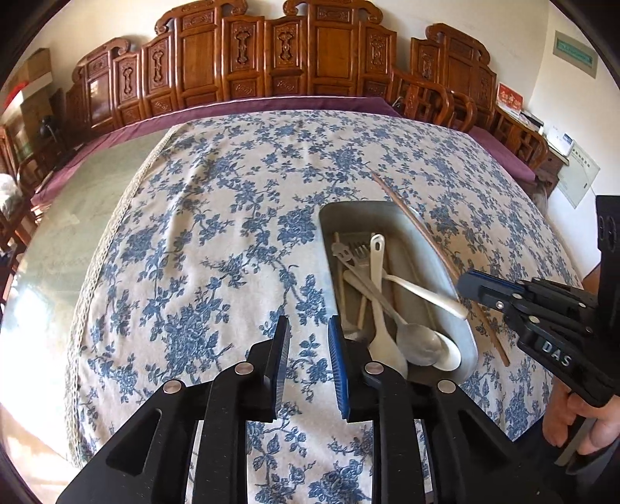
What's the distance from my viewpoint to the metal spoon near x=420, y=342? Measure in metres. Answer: 0.201
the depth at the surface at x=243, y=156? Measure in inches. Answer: 16.0
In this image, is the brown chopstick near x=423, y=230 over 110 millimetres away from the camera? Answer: Yes
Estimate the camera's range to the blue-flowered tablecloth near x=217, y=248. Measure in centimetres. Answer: 28.1
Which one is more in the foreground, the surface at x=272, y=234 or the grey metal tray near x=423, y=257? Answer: grey metal tray near x=423, y=257
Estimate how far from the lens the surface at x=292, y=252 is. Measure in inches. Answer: 11.1
